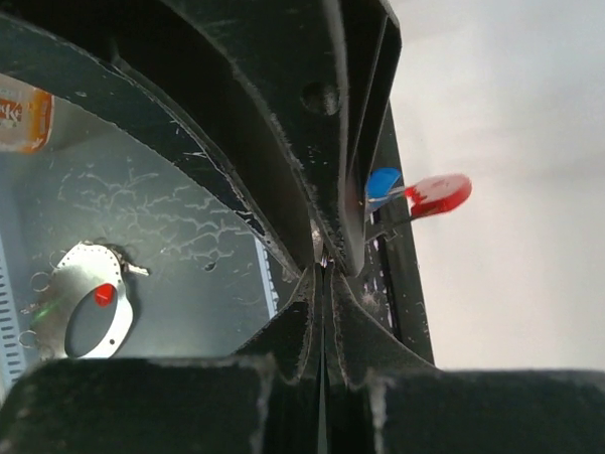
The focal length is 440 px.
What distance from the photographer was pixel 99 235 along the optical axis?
0.519 meters

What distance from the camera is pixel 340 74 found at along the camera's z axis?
7.4 centimetres

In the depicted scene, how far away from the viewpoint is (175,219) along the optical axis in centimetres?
49.1

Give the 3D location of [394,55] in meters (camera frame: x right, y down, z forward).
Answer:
(0.028, -0.053, 0.132)

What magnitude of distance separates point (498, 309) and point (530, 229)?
0.084 metres

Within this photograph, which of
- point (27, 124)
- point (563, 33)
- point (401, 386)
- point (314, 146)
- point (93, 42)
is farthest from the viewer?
point (27, 124)

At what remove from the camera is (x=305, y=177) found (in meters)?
0.103

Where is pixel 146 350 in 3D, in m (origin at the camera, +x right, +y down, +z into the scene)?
(-0.180, 0.143, 0.513)

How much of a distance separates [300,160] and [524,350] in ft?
1.323

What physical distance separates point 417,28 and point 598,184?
8.91 inches

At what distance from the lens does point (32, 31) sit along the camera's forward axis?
0.063 metres

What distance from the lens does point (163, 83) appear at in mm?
82

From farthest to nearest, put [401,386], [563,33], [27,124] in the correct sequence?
[27,124] → [563,33] → [401,386]

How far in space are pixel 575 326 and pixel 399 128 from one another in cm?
25.5

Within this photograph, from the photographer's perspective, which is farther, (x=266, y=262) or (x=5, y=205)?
(x=5, y=205)

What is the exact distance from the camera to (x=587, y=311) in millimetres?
392

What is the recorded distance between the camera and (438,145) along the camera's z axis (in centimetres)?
42.0

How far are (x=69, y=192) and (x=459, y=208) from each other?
1.450ft

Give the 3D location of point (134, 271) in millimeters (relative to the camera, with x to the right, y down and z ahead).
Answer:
(-192, 50, 508)

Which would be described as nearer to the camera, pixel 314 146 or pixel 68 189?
pixel 314 146

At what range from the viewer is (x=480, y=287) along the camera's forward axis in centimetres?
41.8

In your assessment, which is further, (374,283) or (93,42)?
(374,283)

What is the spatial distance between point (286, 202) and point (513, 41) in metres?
0.372
